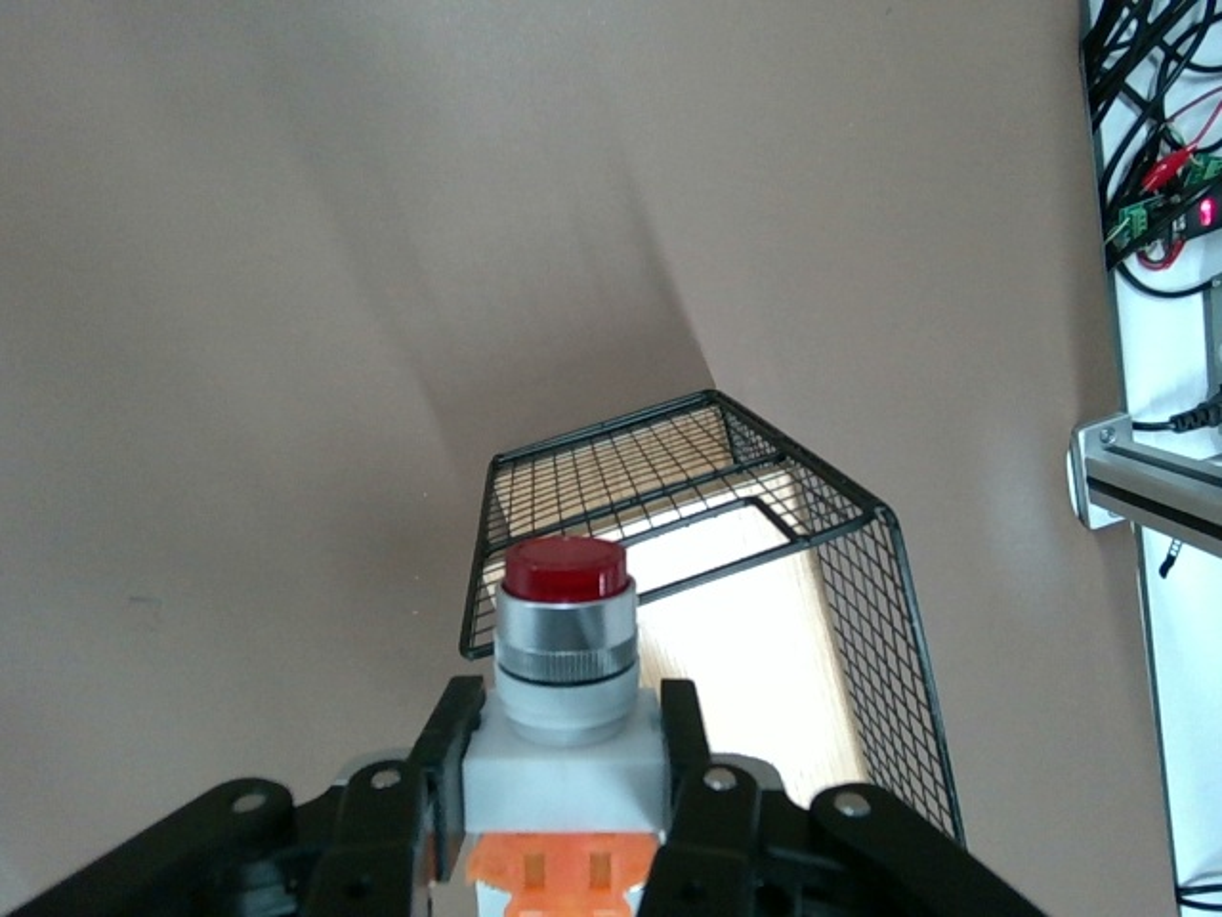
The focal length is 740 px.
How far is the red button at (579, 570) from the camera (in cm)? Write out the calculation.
Real size ≈ 2.2 cm
Edge pixels: (506, 570), (625, 570)
Size in the image = 625 - 506 = 119 px
Distance from the camera = focal length × real size / size in the image = 740 × 2.2 / 119 = 13.7 cm
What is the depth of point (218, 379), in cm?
45.6
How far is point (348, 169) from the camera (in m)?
0.434
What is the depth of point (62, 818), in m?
0.518
